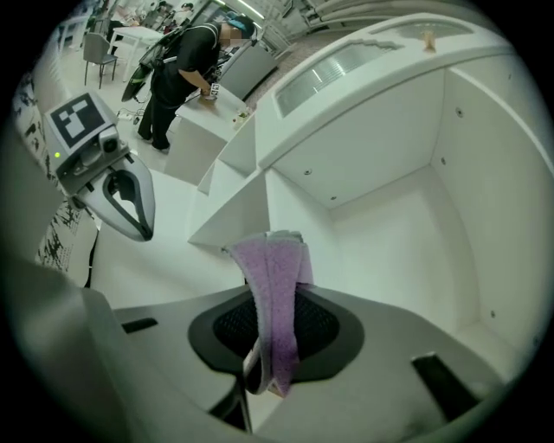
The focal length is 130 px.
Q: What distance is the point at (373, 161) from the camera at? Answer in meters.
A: 0.202 m
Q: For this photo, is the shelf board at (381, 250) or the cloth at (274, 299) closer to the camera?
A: The cloth
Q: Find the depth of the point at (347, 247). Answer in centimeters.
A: 31.2 cm
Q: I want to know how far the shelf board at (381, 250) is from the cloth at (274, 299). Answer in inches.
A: 11.8 in
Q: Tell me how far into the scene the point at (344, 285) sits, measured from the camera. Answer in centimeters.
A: 27.6 cm
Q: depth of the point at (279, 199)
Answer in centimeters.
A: 18.3 cm
